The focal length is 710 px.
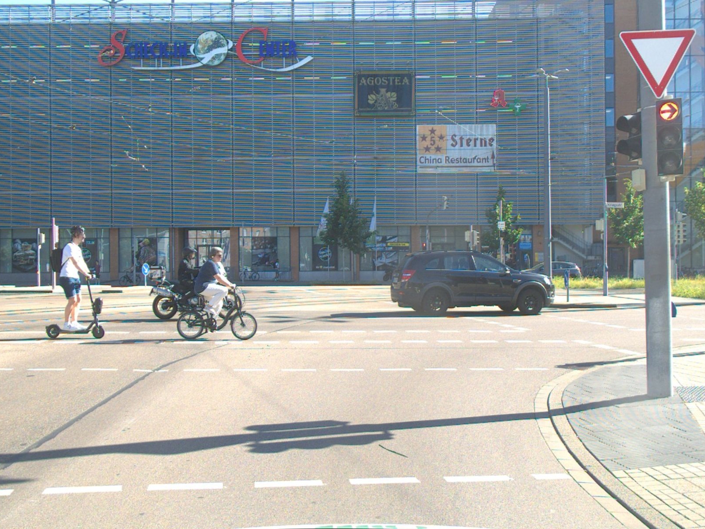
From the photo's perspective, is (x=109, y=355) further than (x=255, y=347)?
No

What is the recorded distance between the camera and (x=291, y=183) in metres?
62.4

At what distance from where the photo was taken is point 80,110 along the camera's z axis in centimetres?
6225

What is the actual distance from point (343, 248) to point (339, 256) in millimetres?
8731

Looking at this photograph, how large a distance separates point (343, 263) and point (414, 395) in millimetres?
54737

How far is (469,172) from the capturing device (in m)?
62.6

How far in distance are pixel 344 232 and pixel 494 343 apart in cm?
4098

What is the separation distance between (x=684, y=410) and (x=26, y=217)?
6383 cm

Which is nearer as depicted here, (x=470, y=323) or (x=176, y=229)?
(x=470, y=323)

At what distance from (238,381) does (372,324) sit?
305 inches

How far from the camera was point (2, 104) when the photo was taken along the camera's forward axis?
62164 millimetres

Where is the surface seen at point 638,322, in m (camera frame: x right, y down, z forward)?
(6.92, 1.33, 17.42)

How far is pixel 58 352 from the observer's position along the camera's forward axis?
37.2ft

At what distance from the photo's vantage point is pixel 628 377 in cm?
961

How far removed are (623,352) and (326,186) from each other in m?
51.2

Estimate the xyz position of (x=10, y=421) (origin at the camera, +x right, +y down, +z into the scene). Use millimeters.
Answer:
(-3219, 1406, 6631)

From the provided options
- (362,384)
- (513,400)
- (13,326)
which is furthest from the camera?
(13,326)

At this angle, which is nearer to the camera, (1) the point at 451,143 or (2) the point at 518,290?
(2) the point at 518,290

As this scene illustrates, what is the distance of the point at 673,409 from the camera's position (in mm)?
7364

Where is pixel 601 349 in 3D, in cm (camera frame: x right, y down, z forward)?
(439, 143, 1269)

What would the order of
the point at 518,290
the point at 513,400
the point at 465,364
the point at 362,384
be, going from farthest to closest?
the point at 518,290 → the point at 465,364 → the point at 362,384 → the point at 513,400

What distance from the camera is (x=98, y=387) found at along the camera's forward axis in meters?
8.41

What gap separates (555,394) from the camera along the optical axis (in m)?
8.52
